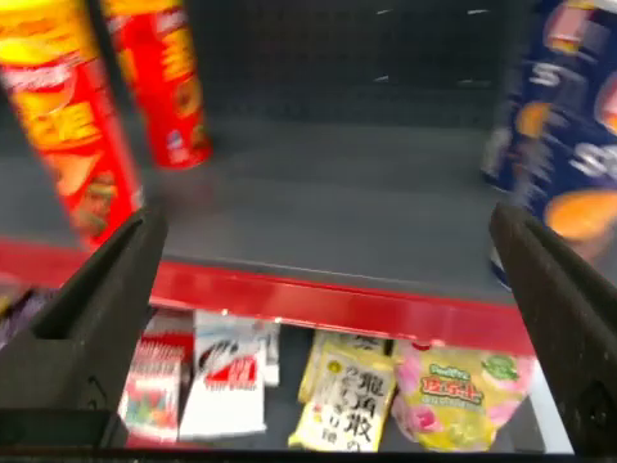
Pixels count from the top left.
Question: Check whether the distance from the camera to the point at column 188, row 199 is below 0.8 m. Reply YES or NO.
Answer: YES

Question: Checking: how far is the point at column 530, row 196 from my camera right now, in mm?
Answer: 290

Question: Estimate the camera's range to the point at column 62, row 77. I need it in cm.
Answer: 27.3

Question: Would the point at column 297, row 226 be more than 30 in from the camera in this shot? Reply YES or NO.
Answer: NO

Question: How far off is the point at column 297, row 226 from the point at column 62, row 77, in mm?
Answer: 221

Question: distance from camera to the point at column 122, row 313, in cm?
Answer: 9.3

